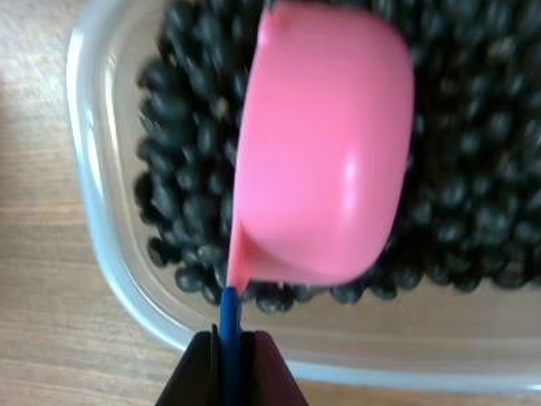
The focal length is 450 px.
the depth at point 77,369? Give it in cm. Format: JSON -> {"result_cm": 23.8}
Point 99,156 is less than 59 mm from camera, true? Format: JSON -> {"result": false}
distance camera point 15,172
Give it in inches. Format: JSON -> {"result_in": 8.3}
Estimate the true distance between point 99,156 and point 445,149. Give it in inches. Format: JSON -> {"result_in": 3.7}
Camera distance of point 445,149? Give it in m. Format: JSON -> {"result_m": 0.122}
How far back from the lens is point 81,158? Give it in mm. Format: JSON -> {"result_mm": 119}
